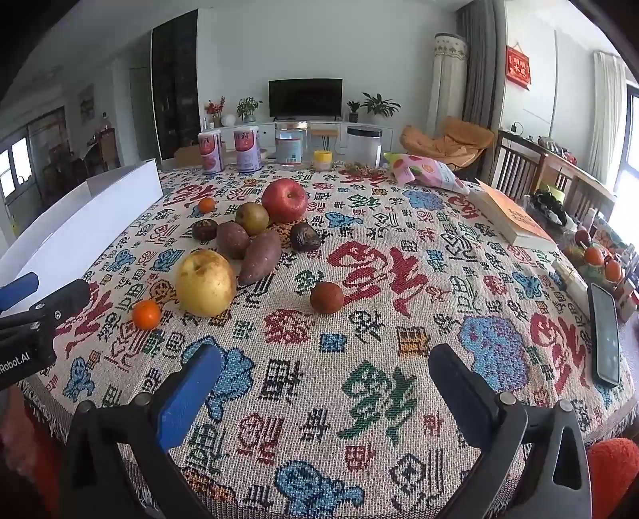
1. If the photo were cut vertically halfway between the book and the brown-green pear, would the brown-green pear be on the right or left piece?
Left
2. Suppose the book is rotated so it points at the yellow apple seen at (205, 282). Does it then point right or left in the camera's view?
Left
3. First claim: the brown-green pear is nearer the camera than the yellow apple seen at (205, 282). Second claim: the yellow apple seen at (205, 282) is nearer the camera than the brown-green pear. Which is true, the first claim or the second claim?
The second claim
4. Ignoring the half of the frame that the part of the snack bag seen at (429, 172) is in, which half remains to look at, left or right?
Left
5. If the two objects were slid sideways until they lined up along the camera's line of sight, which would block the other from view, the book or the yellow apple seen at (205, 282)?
The yellow apple
